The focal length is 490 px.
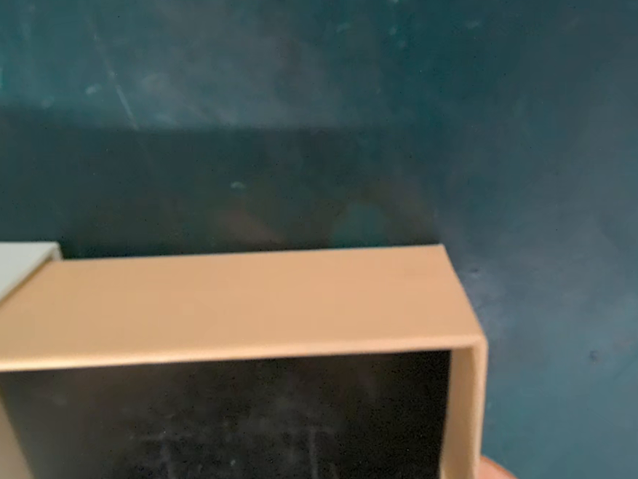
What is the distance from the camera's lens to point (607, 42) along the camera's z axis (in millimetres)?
88

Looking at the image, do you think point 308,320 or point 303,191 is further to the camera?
point 303,191

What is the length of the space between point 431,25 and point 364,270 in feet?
0.14

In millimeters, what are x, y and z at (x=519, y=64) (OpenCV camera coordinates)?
(37, -30, 90)

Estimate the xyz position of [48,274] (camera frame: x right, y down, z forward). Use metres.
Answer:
(-0.052, 0.006, 0.096)

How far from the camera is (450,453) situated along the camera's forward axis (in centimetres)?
9.3

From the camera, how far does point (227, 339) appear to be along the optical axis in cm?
7.5

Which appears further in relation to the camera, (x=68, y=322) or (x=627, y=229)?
(x=627, y=229)

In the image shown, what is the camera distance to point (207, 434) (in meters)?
0.10

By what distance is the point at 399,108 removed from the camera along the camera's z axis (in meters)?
0.09

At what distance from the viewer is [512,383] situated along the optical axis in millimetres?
118

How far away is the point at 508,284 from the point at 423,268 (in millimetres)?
27

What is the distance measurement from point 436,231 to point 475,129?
2.1cm

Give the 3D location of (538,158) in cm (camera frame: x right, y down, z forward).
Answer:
(4.4, -1.5, 9.7)

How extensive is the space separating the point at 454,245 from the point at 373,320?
34 mm

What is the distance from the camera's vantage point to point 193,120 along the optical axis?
9.5cm

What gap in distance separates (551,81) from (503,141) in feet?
0.04

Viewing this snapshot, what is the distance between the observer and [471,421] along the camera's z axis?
80 millimetres

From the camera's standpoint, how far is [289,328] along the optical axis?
0.08 meters

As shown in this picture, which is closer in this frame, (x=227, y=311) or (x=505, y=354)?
(x=227, y=311)

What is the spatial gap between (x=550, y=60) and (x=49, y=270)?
102 millimetres
